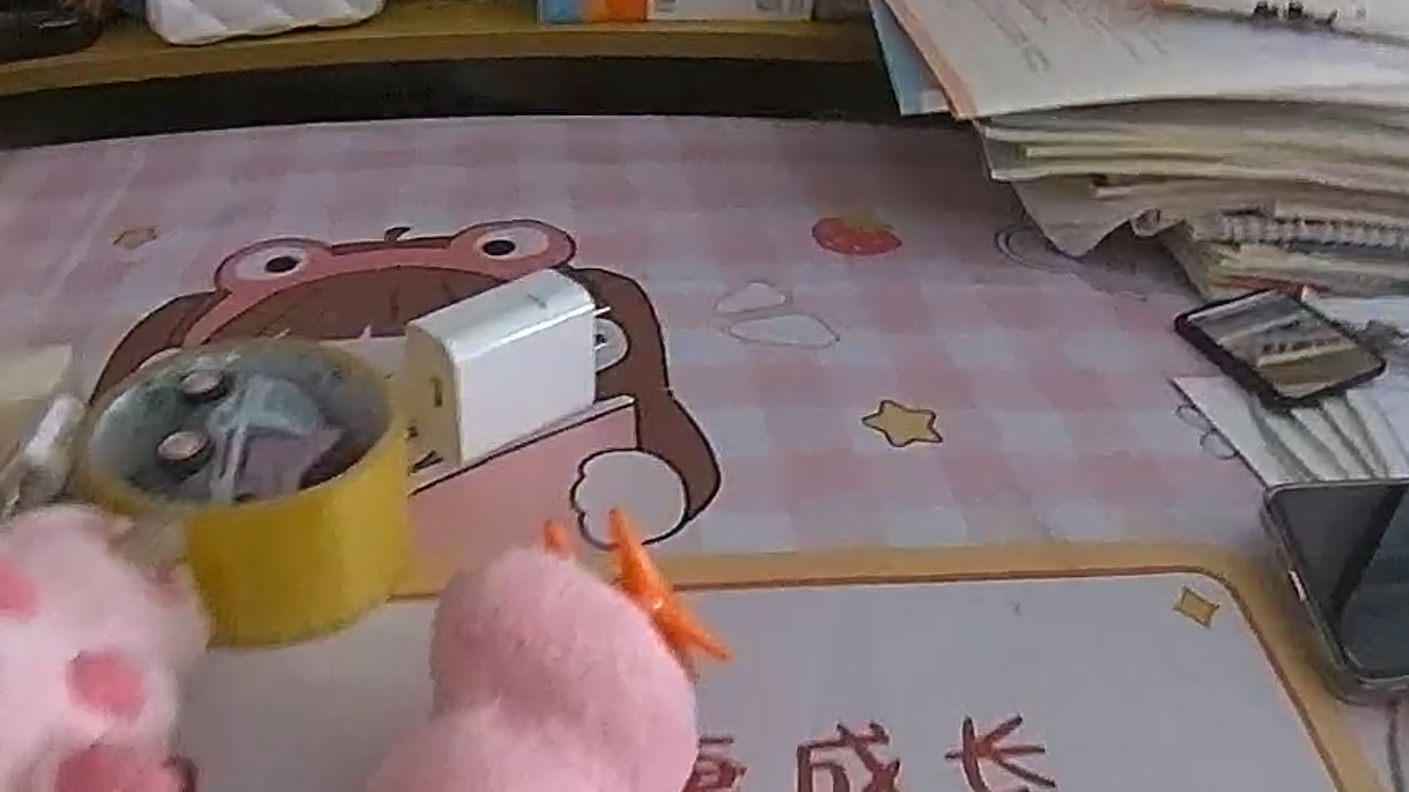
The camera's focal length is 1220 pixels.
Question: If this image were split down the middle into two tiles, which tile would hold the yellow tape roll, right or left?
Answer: left

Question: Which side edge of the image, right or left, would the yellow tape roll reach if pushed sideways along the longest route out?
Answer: right

